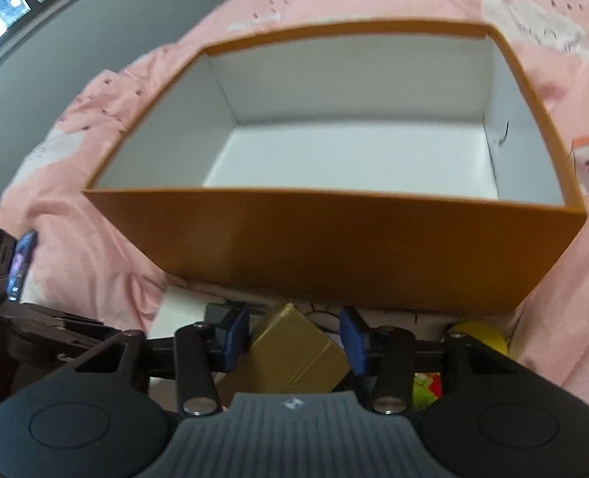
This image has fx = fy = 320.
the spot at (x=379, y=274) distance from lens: 173 mm
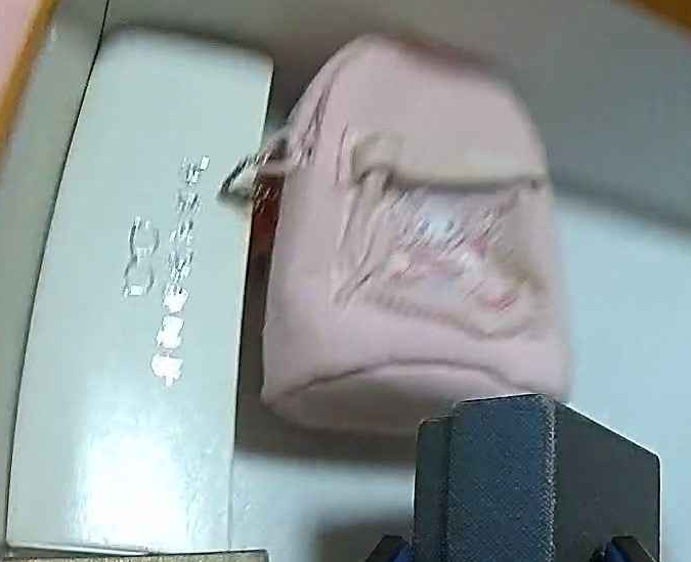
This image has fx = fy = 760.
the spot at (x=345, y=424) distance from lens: 196 mm
